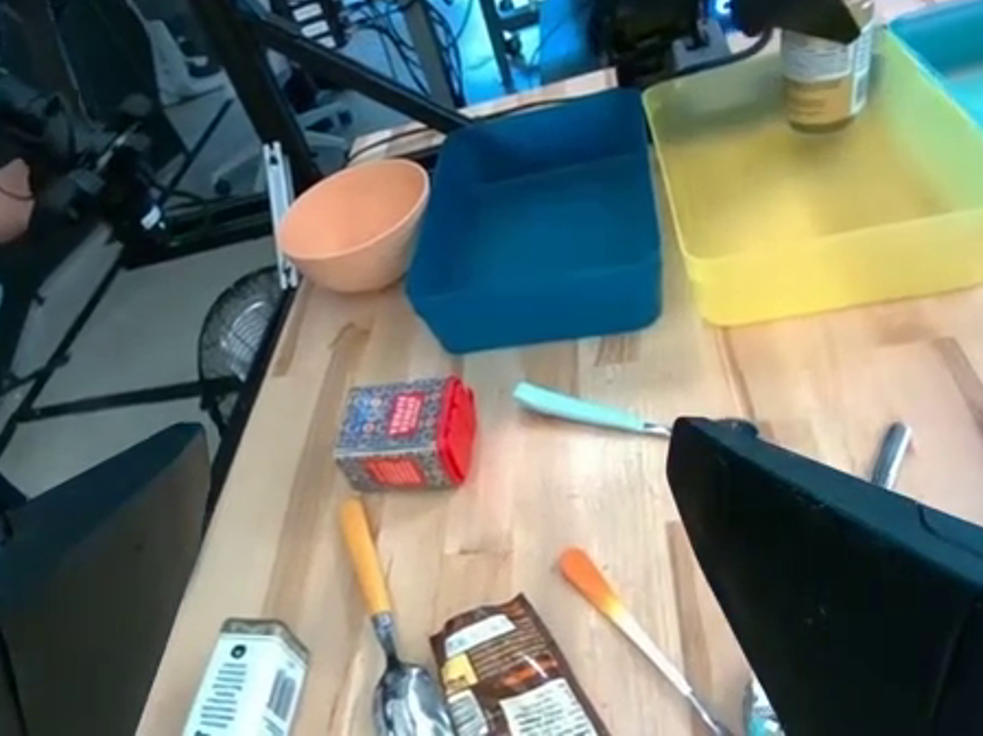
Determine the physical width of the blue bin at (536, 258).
20.6cm.
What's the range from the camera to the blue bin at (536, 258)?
61.4cm.
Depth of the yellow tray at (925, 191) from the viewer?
50.4cm.
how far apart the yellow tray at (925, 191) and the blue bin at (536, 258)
28.3cm.
